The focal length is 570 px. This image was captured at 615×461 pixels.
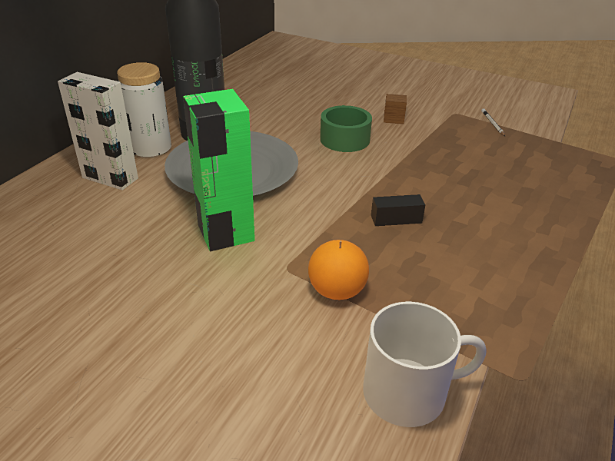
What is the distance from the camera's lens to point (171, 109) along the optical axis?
1.165 m

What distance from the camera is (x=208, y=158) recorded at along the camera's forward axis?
719 mm

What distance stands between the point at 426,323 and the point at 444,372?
74 mm

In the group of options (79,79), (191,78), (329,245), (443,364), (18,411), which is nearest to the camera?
(443,364)

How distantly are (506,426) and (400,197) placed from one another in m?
0.981

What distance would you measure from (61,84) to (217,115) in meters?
0.312

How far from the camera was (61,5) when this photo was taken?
933mm

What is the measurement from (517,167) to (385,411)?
23.32 inches

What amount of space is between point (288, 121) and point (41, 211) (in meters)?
0.490

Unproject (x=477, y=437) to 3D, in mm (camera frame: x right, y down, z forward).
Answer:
(453, 551, 1518)

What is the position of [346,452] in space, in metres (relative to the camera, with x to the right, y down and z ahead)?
(0.038, 0.220, 0.564)

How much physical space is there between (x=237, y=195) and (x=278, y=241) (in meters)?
0.101

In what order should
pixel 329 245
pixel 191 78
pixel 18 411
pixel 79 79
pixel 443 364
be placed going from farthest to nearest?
pixel 191 78
pixel 79 79
pixel 329 245
pixel 18 411
pixel 443 364

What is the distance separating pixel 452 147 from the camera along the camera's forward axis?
106.3 cm

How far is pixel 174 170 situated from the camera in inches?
37.17

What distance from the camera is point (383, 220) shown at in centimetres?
85.6

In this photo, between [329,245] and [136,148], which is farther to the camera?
[136,148]

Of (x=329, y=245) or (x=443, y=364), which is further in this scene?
(x=329, y=245)

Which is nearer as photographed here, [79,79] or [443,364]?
[443,364]

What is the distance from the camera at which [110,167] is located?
0.906 m

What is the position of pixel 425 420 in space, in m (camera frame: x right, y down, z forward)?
(0.121, 0.195, 0.586)

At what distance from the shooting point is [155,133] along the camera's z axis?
98.0 cm

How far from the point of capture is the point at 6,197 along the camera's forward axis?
2.958 ft
